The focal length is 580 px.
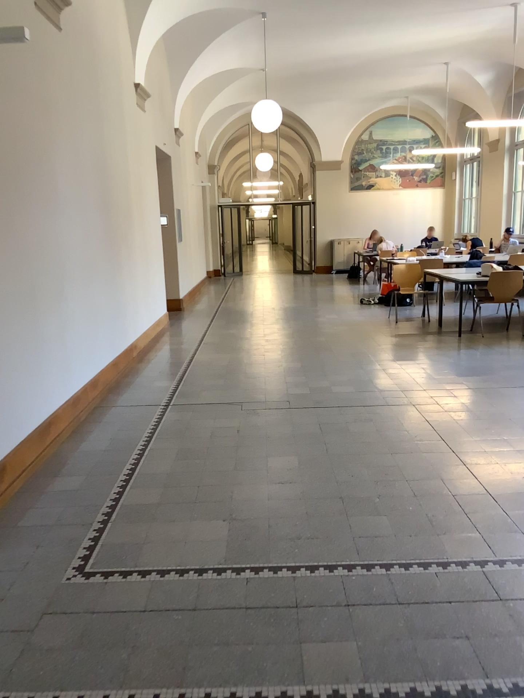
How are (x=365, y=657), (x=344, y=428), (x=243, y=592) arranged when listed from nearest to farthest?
(x=365, y=657) → (x=243, y=592) → (x=344, y=428)

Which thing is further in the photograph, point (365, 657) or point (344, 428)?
point (344, 428)

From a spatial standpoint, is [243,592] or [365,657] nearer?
[365,657]

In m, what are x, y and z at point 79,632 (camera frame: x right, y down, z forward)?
(-0.68, 1.09, 2.15)

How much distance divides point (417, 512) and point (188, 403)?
2433 millimetres

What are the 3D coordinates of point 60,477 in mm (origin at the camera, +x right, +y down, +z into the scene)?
(-1218, 825, 3506)

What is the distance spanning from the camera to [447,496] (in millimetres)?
3127

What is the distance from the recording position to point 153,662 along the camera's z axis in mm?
1992

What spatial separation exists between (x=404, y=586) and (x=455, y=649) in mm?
367

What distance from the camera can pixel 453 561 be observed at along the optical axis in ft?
8.27

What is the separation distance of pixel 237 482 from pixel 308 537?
2.37 ft

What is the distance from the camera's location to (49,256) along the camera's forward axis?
4039 millimetres

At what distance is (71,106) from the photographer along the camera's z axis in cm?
472

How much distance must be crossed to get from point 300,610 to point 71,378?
2836mm

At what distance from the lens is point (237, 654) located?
6.63ft

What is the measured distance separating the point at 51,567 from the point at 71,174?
3.19 metres

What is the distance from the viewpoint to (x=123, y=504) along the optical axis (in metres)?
3.15

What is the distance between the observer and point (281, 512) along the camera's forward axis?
3.00 m

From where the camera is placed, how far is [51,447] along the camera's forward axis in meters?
3.91

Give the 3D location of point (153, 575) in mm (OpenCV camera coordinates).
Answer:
(-466, 1010, 2492)

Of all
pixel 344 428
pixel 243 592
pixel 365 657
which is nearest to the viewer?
pixel 365 657

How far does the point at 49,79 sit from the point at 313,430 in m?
3.19
